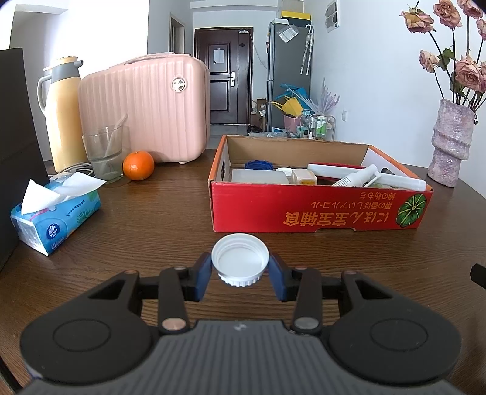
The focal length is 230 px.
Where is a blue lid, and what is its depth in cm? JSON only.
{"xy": [254, 163], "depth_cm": 45.4}
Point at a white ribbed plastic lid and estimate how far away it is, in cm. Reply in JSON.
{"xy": [238, 255], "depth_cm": 14.1}
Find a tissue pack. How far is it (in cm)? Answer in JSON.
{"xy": [66, 215], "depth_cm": 25.2}
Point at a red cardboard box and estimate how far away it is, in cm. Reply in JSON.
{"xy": [240, 207], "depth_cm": 26.8}
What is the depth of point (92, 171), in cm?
46.3
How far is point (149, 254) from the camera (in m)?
0.250
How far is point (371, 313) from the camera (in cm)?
5.9
